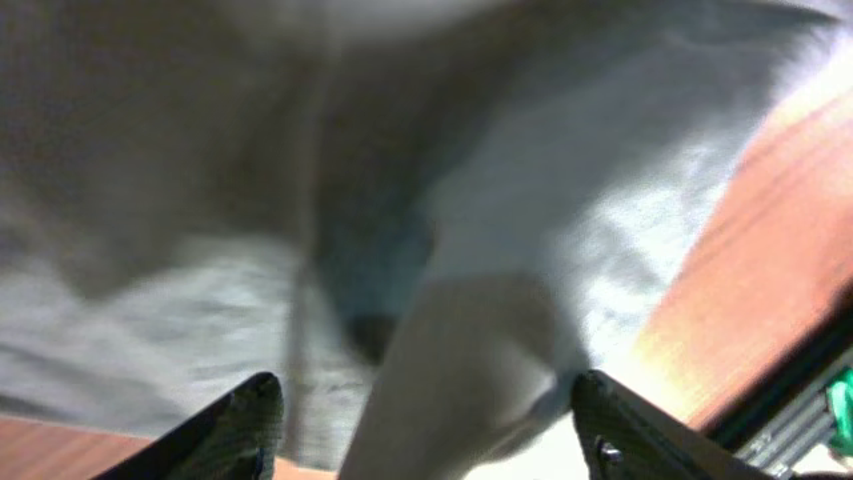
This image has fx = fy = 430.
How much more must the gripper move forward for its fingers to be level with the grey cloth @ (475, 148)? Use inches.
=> ~3.2 in
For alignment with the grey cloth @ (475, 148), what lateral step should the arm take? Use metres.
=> Right 0.017 m
